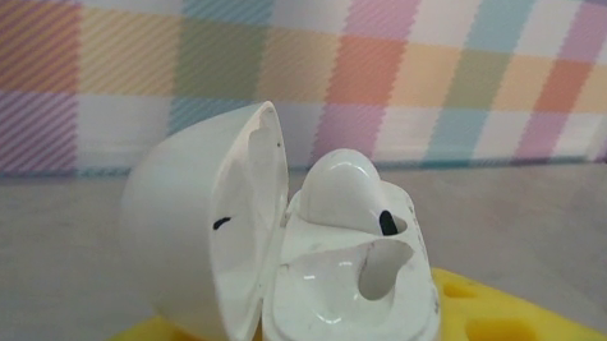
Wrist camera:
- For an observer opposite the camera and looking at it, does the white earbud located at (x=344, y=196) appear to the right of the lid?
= no
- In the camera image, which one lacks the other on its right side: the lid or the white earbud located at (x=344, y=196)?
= the white earbud
